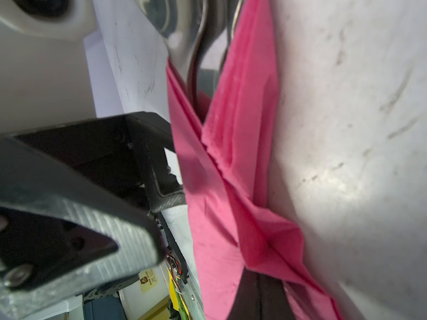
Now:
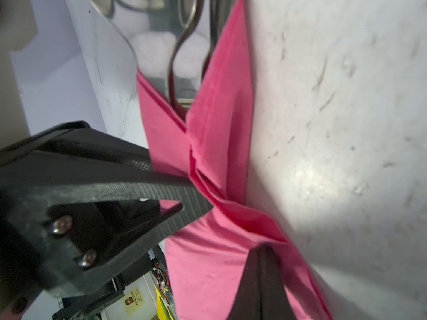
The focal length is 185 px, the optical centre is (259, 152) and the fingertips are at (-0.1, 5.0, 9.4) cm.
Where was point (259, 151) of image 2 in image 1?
[291, 170]
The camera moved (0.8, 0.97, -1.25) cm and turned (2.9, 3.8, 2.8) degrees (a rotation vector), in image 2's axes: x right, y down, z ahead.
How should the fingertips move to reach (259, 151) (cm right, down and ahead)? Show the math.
Match in image 1: (291, 170)
Lens distortion: small
With the camera's turn undone = (291, 170) rotated by (-2.9, -3.8, -2.8) degrees = (280, 178)
Shift in y = 178 - 151 = 27 px
Pixels from centre = 178 - 152 = 26 px
Depth = (focal length * move down - pixels from centre * move ahead) / shift = (185 * 0.97 - 26 * (-1.25)) / 27 = (179.45 - (-32.5)) / 27 = 211.95 / 27 = 7.8 cm
Right of the camera = (x - centre x) * depth / focal length = (259 - 259) * 7.8 / 185 = 0.0 cm
Down from the camera = (y - centre y) * depth / focal length = (151 - 152) * 7.8 / 185 = 0.0 cm
From the fingertips = (right, down, depth) - fingertips = (0.0, 0.0, 7.8) - (-0.1, 5.0, 9.4) = (0.1, -5.0, -1.6) cm
Between the fingers? no
